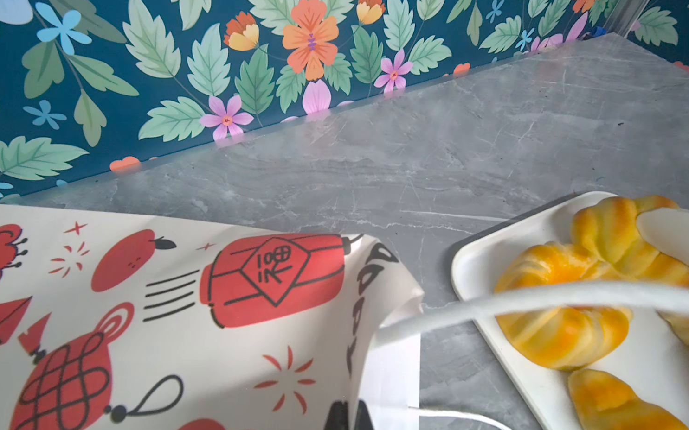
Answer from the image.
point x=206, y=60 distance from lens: 36.3 centimetres
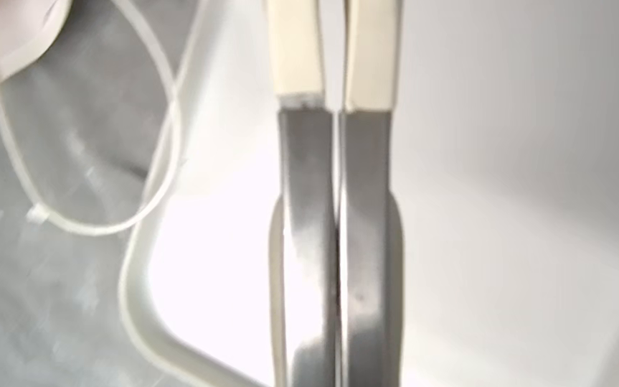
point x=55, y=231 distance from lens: 26.4 centimetres
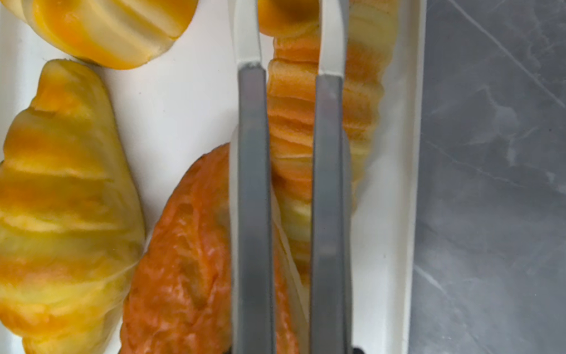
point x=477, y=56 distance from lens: 17.3 centimetres
